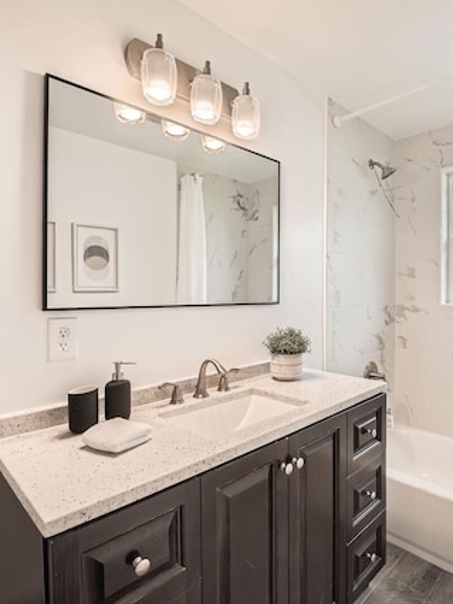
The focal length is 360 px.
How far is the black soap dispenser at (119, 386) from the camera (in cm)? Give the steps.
Opposite edges: (120, 360), (116, 418)
Real size ~ 18.1 cm
Size in pixels = sqrt((120 - 116)**2 + (418 - 360)**2) = 58 px
Distance = focal length * real size / size in pixels = 360 * 18.1 / 58 = 112.3 cm
